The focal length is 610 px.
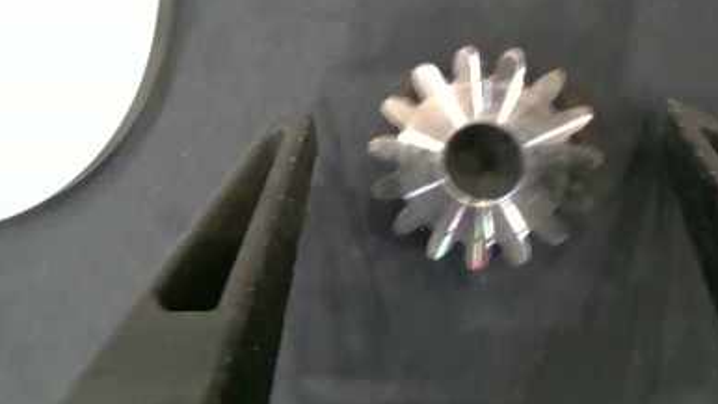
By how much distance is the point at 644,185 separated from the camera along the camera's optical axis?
0.13 metres

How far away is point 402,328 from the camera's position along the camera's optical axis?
15.2 cm

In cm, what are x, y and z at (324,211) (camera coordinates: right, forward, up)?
(-0.8, 14.6, -0.2)

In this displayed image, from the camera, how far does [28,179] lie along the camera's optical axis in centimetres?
15.3

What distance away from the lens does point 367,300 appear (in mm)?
151

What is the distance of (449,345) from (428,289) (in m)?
0.02

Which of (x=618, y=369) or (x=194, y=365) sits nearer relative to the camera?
(x=194, y=365)

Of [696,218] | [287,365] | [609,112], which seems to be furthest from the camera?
[287,365]

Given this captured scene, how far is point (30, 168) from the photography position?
15.1 cm

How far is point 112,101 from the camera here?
0.462 feet

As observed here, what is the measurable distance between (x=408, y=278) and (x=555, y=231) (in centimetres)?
4.3

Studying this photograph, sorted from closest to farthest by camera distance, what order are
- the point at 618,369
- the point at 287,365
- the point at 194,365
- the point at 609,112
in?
the point at 194,365 → the point at 609,112 → the point at 618,369 → the point at 287,365

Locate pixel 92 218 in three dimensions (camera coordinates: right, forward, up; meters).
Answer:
(-0.066, 0.161, -0.004)

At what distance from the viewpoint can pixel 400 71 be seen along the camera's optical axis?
0.428 ft

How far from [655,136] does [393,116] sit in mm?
57

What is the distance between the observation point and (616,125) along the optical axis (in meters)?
0.12

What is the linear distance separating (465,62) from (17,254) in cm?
12.8

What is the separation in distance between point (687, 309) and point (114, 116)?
0.14m

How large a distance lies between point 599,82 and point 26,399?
0.17 metres

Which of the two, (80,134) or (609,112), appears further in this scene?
(80,134)

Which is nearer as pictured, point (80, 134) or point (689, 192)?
point (689, 192)

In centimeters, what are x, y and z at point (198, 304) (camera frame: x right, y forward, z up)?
(-2.2, 8.9, -1.4)

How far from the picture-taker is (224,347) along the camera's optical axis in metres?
0.07
